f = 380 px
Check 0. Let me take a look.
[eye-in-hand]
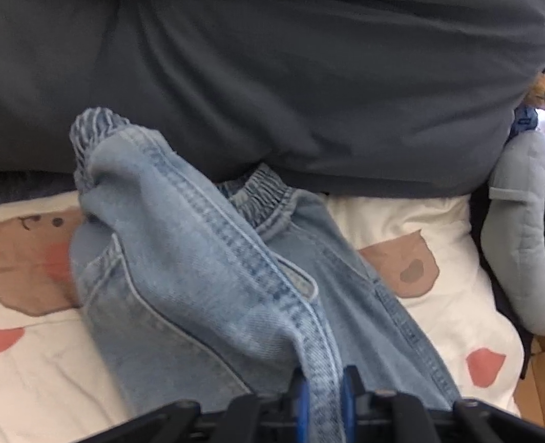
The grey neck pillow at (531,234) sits 0.36 m from the camera.
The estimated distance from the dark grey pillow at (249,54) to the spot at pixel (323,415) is 0.24 m.
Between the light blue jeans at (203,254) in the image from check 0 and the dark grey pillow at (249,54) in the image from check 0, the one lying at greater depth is the dark grey pillow.
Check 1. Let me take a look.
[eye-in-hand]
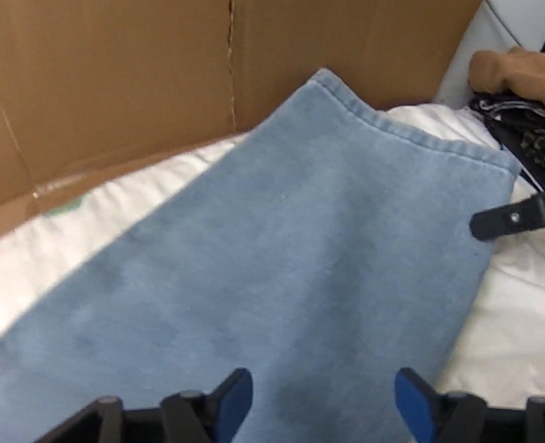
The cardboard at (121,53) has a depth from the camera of 0.29 m.
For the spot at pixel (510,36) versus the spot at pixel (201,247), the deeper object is the spot at pixel (510,36).
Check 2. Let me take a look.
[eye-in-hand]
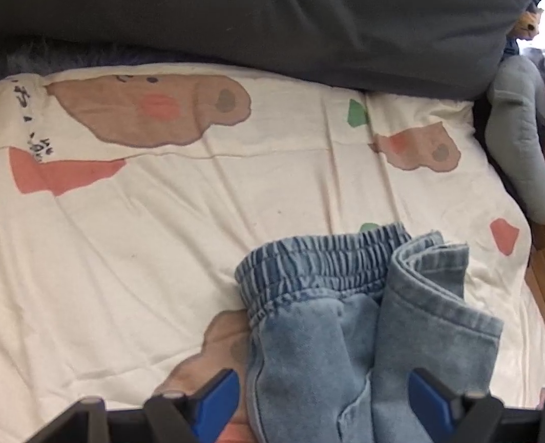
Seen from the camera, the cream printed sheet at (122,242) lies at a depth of 0.22 m.
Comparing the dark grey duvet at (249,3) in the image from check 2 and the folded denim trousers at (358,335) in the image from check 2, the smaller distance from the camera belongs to the folded denim trousers.
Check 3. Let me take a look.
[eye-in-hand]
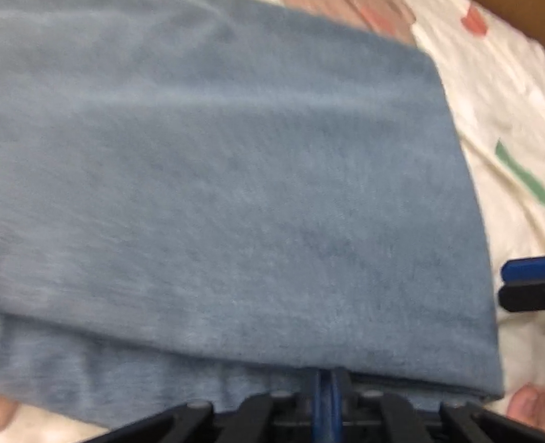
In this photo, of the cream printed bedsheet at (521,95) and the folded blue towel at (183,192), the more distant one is the cream printed bedsheet.
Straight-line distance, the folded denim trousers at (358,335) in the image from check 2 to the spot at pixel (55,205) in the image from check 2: 0.21 m.
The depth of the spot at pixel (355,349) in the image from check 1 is 0.20 m.
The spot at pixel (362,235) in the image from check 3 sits 0.18 m from the camera.
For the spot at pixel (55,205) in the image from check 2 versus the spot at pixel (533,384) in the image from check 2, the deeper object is the spot at pixel (533,384) in the image from check 2.
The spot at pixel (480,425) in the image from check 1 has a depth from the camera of 0.07 m.
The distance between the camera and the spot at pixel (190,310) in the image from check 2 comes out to 0.23 m.
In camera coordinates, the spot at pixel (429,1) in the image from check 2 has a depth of 0.35 m.
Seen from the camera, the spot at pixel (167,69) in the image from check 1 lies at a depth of 0.32 m.
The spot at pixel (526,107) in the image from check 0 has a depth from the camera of 0.40 m.
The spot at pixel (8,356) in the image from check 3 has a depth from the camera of 0.11 m.
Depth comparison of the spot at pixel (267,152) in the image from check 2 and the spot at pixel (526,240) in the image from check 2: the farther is the spot at pixel (526,240) in the image from check 2.
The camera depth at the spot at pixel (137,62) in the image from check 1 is 0.30 m.
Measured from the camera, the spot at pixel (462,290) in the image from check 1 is 0.22 m away.
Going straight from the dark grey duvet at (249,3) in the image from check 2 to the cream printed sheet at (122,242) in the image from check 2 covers 0.24 m.
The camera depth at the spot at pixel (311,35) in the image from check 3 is 0.24 m.
